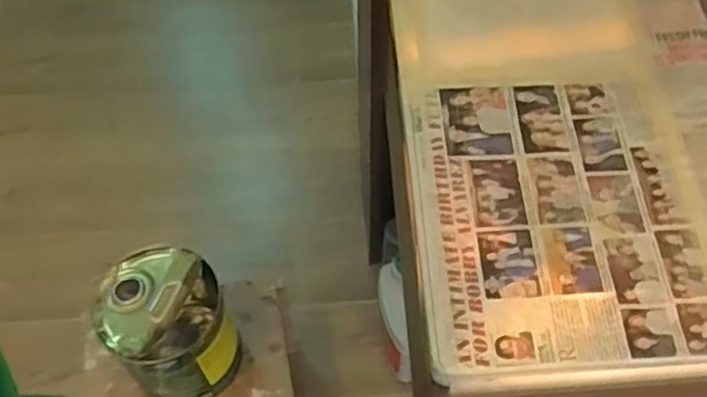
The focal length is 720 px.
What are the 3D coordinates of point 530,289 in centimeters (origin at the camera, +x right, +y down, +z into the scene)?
(15.6, 8.0, 63.1)

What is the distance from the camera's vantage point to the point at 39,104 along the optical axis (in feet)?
5.755

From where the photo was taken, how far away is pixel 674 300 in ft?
2.034

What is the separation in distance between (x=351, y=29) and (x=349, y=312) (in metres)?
0.800

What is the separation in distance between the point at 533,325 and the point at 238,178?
121.9cm

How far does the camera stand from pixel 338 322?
1469 millimetres

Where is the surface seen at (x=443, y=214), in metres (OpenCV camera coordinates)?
(0.085, 0.015, 0.674)

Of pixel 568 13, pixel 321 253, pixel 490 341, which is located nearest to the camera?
pixel 490 341

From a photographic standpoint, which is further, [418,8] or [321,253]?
[321,253]

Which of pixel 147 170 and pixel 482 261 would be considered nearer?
pixel 482 261

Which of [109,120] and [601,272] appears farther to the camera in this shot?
[109,120]

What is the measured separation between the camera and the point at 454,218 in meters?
0.671

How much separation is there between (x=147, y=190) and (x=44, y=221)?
0.244m

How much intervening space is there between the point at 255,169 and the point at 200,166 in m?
0.130

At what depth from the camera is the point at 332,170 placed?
1.758 meters

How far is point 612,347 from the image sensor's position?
0.598 meters

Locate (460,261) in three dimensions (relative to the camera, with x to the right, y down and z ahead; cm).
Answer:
(9.7, 5.6, 64.7)

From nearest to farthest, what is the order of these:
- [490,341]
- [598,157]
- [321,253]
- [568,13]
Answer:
[490,341], [598,157], [568,13], [321,253]

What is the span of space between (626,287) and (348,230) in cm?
108.9

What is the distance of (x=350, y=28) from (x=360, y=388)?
0.958 meters

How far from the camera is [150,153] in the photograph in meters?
1.718

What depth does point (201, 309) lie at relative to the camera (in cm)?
114.0

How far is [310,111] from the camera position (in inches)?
72.33
